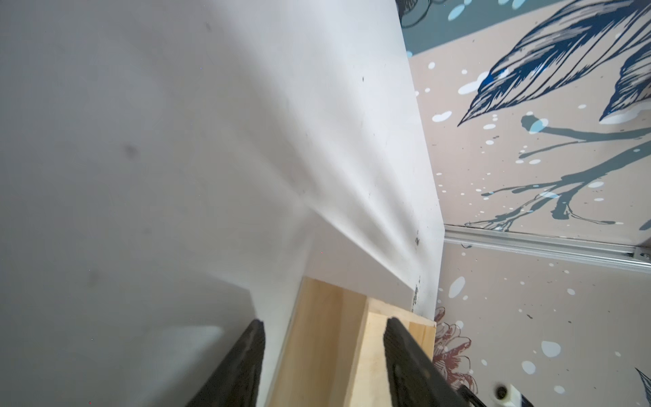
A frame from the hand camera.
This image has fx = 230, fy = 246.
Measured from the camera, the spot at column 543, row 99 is 11.8 inches away.
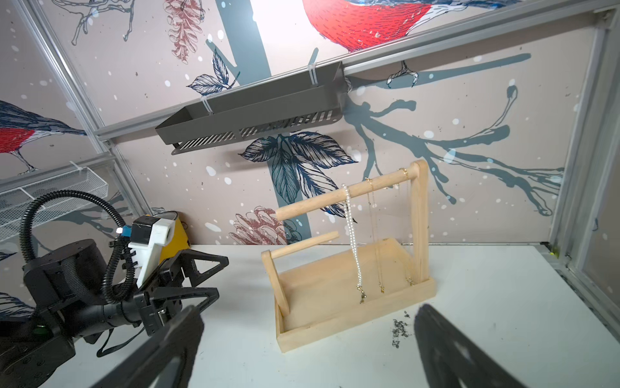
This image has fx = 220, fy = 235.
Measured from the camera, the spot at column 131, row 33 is 22.4 inches away.
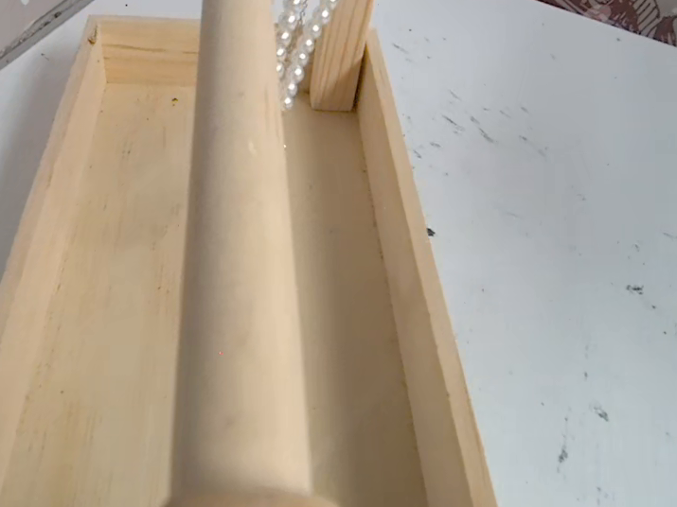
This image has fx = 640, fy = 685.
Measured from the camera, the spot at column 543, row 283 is 12.6 inches away.
